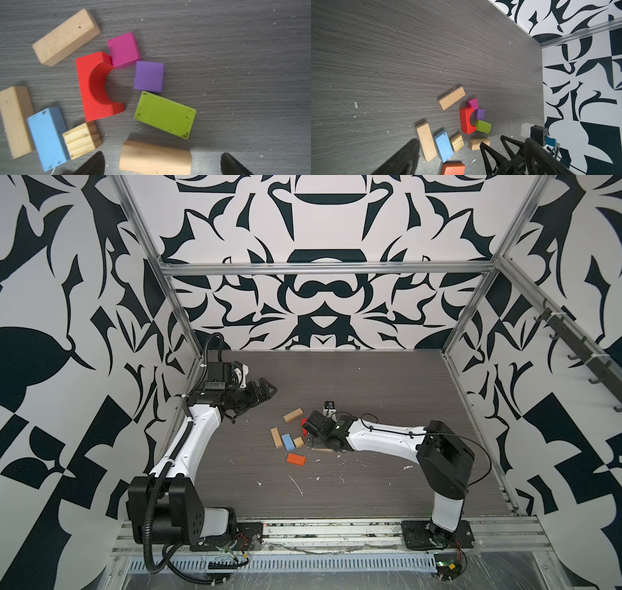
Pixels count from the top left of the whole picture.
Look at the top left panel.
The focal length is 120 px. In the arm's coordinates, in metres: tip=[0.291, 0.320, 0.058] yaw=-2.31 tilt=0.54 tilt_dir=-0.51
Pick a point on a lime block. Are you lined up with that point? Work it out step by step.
Lime block: pixel (165, 116)
Going straight down, the gripper lands at: (167, 137)
Offset right in the picture ≈ -0.001 m
Offset up in the picture ≈ 0.025 m
Picture right, in the arm's axes = (cos(yaw), sin(yaw)) = (cos(-2.31), sin(-2.31)) = (-0.674, -0.739)
Picture up, in the arm's axes = (-sin(yaw), cos(yaw)) = (0.739, -0.674)
Move = offset right × picture right + offset up × picture up = -0.001 × (-0.674, -0.739) + 0.025 × (0.739, -0.674) = (0.019, -0.016) m
Target = tip + move = (0.291, 0.320) + (0.019, -0.016) = (0.310, 0.304) m
Distance to move = √(0.019² + (-0.016)²) = 0.025 m
Lined up (within 0.02 m)? 0.025 ≥ 0.02, so no
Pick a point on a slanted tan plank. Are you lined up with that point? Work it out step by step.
Slanted tan plank: pixel (65, 36)
Going straight down, the gripper lands at: (167, 137)
Offset right in the picture ≈ -0.115 m
Offset up in the picture ≈ 0.110 m
Picture right, in the arm's axes = (cos(yaw), sin(yaw)) = (cos(-2.31), sin(-2.31)) = (-0.674, -0.739)
Picture up, in the arm's axes = (-sin(yaw), cos(yaw)) = (0.739, -0.674)
Move = offset right × picture right + offset up × picture up = -0.115 × (-0.674, -0.739) + 0.110 × (0.739, -0.674) = (0.159, 0.011) m
Target = tip + move = (0.291, 0.320) + (0.159, 0.011) = (0.450, 0.331) m
Distance to move = √(0.159² + 0.011²) = 0.159 m
Lined up (within 0.02 m)? 0.159 ≥ 0.02, so no
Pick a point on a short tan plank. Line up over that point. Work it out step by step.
Short tan plank: pixel (155, 161)
Going straight down, the gripper lands at: (167, 137)
Offset right in the picture ≈ -0.011 m
Offset up in the picture ≈ -0.018 m
Picture right, in the arm's axes = (cos(yaw), sin(yaw)) = (cos(-2.31), sin(-2.31)) = (-0.674, -0.739)
Picture up, in the arm's axes = (-sin(yaw), cos(yaw)) = (0.739, -0.674)
Move = offset right × picture right + offset up × picture up = -0.011 × (-0.674, -0.739) + (-0.018) × (0.739, -0.674) = (-0.006, 0.020) m
Target = tip + move = (0.291, 0.320) + (-0.006, 0.020) = (0.285, 0.340) m
Distance to move = √((-0.006)² + 0.020²) = 0.021 m
Lined up before the move (within 0.02 m)? 0.021 ≥ 0.02, so no
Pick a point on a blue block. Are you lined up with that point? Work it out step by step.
Blue block: pixel (47, 137)
Going straight down, the gripper lands at: (167, 137)
Offset right in the picture ≈ -0.132 m
Offset up in the picture ≈ 0.003 m
Picture right, in the arm's axes = (cos(yaw), sin(yaw)) = (cos(-2.31), sin(-2.31)) = (-0.674, -0.739)
Picture up, in the arm's axes = (-sin(yaw), cos(yaw)) = (0.739, -0.674)
Move = offset right × picture right + offset up × picture up = -0.132 × (-0.674, -0.739) + 0.003 × (0.739, -0.674) = (0.091, 0.096) m
Target = tip + move = (0.291, 0.320) + (0.091, 0.096) = (0.382, 0.416) m
Distance to move = √(0.091² + 0.096²) = 0.132 m
Lined up (within 0.02 m)? 0.132 ≥ 0.02, so no
